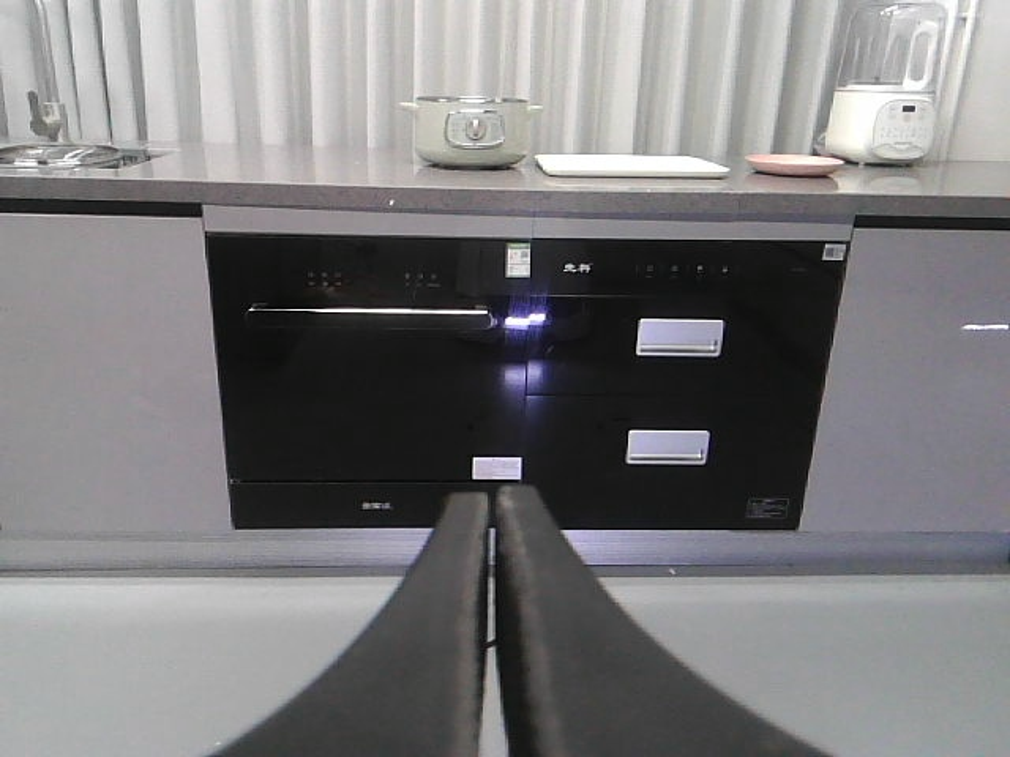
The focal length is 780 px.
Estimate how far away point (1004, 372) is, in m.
1.550
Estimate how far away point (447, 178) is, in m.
1.491
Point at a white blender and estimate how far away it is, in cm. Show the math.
Position in the image: (887, 93)
Edges: (838, 74), (938, 88)
Size in pixels = sqrt((938 - 838)**2 + (88 - 74)**2) = 101 px
Real size ~ 24.5 cm
Depth = focal length * real size / size in pixels = 780 * 24.5 / 101 = 189.2 cm
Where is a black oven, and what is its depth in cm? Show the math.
Position in the image: (371, 379)
Edges: (220, 380), (823, 385)
Size in pixels = sqrt((823 - 220)**2 + (385 - 380)**2) = 603 px
Real size ~ 117.1 cm
Depth = focal length * real size / size in pixels = 780 * 117.1 / 603 = 151.5 cm
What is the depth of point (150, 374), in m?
1.478
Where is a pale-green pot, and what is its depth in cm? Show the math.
Position in the image: (471, 133)
Edges: (413, 130), (533, 135)
Size in pixels = sqrt((533 - 413)**2 + (135 - 130)**2) = 120 px
Real size ~ 25.1 cm
Depth = focal length * real size / size in pixels = 780 * 25.1 / 120 = 163.2 cm
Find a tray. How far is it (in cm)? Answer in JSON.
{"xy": [632, 164], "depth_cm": 168.5}
